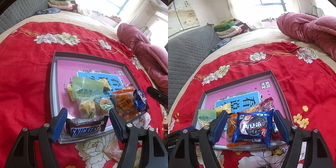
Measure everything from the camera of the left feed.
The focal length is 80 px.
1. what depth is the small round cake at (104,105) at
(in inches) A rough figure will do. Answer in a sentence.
The distance between the lens and the small round cake at (104,105) is 6in.
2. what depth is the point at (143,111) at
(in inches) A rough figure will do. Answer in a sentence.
The distance between the lens and the point at (143,111) is 7in.
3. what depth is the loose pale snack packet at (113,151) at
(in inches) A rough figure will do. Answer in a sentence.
The distance between the lens and the loose pale snack packet at (113,151) is 5in.
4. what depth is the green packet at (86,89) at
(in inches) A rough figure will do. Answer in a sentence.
The distance between the lens and the green packet at (86,89) is 6in.
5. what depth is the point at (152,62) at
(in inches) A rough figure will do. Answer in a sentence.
The distance between the lens and the point at (152,62) is 20in.
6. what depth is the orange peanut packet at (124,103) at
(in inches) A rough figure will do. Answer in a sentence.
The distance between the lens and the orange peanut packet at (124,103) is 7in.
